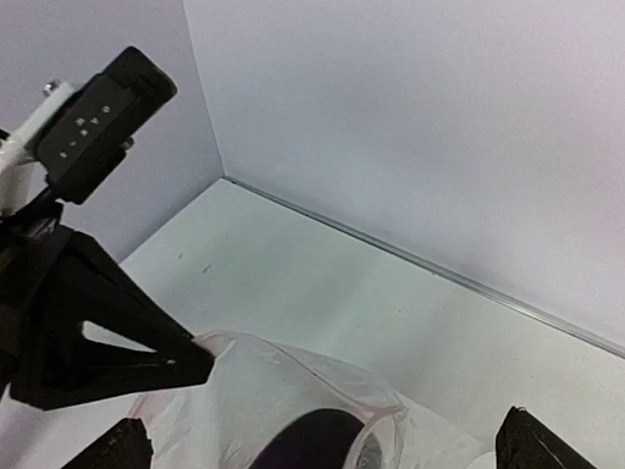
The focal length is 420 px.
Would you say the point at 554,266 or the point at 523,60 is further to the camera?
the point at 554,266

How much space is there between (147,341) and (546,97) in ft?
1.448

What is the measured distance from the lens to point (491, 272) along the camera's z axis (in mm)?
604

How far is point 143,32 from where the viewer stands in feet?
1.931

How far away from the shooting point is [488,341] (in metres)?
0.546

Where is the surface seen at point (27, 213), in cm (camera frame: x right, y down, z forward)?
(-11.3, -0.8, 14.0)

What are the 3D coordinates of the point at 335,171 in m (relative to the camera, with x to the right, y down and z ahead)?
(0.037, -0.102, 0.679)

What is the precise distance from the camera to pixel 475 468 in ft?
1.362

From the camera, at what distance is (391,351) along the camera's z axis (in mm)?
555

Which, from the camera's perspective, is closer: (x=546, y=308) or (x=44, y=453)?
(x=44, y=453)

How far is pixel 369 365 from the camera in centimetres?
54.2

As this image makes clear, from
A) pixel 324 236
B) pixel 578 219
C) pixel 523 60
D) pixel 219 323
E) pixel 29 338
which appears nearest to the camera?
pixel 29 338

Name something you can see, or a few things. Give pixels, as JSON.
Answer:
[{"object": "bag", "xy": [249, 392]}]

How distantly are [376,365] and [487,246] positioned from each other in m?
0.235

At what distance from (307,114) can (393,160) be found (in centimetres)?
15.5

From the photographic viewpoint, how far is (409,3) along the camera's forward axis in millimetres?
419

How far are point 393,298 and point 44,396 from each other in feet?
1.748

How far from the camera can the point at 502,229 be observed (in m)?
0.542
